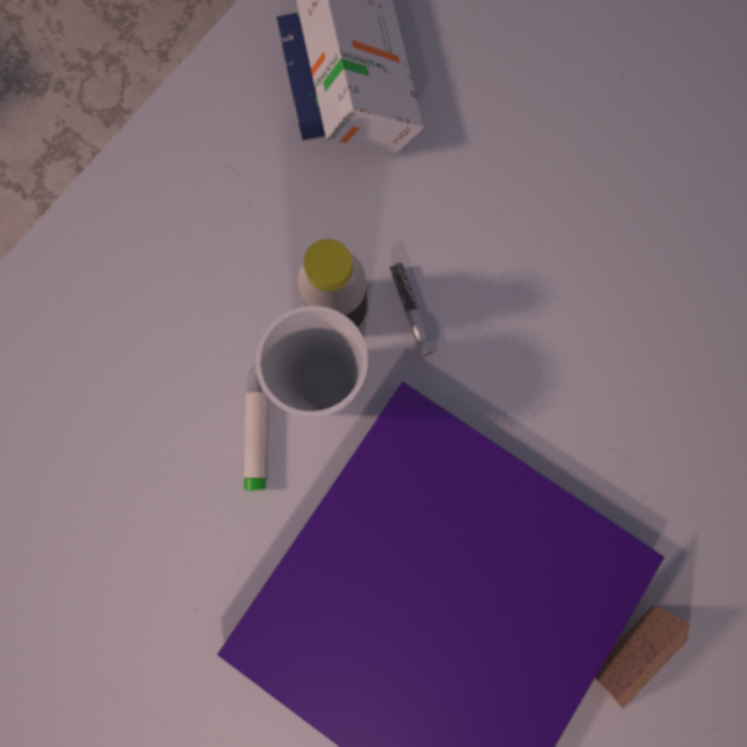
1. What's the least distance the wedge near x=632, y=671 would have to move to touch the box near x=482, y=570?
roughly 4 mm
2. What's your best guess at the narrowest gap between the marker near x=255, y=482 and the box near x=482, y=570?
roughly 41 mm
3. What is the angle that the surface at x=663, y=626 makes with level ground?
roughly 90°
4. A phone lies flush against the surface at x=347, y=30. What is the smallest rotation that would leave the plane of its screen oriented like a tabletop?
roughly 36°
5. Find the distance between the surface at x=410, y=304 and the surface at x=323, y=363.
roughly 83 mm
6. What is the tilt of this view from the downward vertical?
roughly 9°
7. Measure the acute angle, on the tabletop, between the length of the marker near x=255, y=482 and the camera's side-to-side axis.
roughly 89°
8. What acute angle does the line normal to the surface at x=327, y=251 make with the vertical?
roughly 0°
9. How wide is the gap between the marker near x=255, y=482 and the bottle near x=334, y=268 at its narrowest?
roughly 56 mm
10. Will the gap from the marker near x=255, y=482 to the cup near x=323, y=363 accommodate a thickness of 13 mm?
yes
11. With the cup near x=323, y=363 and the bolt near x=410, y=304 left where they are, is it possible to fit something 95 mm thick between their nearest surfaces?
no
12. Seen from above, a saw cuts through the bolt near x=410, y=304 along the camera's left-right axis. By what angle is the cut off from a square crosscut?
roughly 17°
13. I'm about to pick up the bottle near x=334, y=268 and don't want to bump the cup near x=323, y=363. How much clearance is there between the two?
roughly 7 mm
